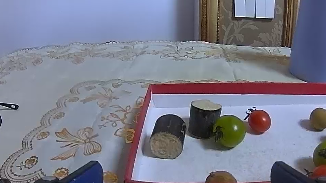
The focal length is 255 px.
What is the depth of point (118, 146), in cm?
27.2
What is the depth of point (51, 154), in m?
0.253
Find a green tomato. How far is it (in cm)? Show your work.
Location: (229, 130)
Edges: (220, 146), (237, 116)
Span in the image = √((237 - 220)² + (146 - 116)²) = 34 px
Physical span ≈ 3.5 cm
Distance from the camera = focal length × physical span / span in the image = 255 × 3.5 / 34 = 26.2 cm
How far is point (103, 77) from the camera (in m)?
0.467
